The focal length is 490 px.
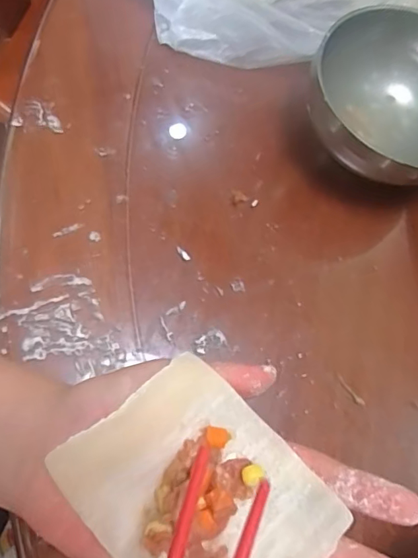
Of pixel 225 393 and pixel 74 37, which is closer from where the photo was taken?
pixel 225 393

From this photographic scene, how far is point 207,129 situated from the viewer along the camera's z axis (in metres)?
0.352

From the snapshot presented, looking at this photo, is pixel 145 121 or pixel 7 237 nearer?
pixel 7 237

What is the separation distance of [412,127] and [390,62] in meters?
0.044

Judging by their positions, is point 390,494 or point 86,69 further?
point 86,69

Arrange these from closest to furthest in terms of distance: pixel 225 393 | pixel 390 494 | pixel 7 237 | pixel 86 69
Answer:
pixel 390 494 < pixel 225 393 < pixel 7 237 < pixel 86 69

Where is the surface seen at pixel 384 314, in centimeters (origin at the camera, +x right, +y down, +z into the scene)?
(11.0, 2.1, 33.2)

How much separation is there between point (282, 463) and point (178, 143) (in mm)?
220

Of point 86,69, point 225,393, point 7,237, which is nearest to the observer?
point 225,393

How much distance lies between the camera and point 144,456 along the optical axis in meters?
0.196

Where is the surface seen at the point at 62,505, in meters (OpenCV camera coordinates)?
(-0.056, 0.086, 0.189)

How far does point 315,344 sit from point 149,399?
14.7cm

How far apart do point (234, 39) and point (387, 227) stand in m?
0.171

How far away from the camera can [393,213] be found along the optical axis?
35.5 cm

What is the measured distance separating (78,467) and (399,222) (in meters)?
0.267

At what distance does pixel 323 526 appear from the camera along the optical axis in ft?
0.652

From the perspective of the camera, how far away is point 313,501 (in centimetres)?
20.3

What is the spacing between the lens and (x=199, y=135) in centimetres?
34.8

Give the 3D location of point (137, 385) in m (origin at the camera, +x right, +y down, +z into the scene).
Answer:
(-0.029, 0.042, 0.199)

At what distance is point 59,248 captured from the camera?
0.300m

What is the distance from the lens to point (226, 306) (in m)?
0.312

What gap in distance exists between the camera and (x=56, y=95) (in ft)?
1.072

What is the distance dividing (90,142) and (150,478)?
0.219 metres
